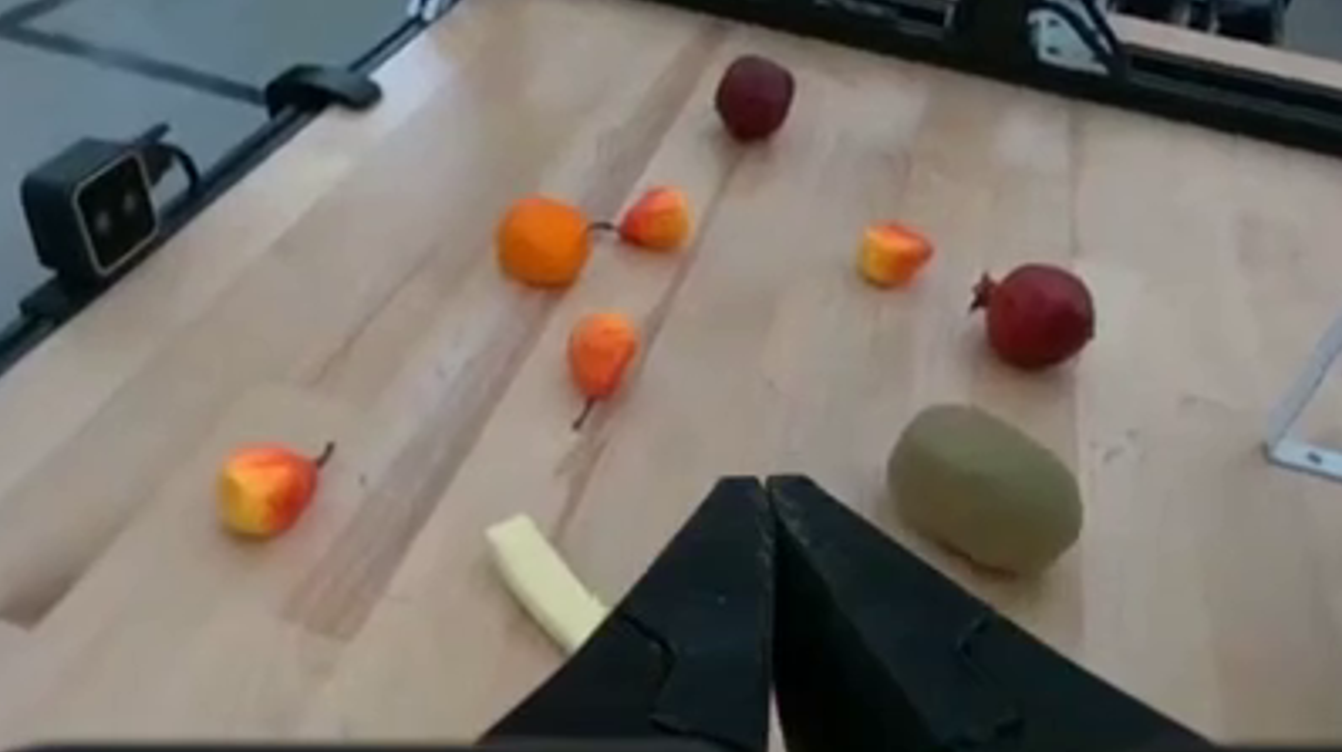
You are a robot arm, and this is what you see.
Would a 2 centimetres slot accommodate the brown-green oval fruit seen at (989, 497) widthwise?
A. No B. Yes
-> A. No
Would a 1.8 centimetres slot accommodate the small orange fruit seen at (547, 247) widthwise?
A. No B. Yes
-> A. No
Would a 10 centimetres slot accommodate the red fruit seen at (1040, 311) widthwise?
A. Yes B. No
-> A. Yes
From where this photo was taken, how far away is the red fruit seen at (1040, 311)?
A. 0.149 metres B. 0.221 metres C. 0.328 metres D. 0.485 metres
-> D. 0.485 metres
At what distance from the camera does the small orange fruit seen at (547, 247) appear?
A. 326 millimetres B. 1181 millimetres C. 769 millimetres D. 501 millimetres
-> D. 501 millimetres
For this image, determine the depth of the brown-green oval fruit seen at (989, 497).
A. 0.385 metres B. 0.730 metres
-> A. 0.385 metres
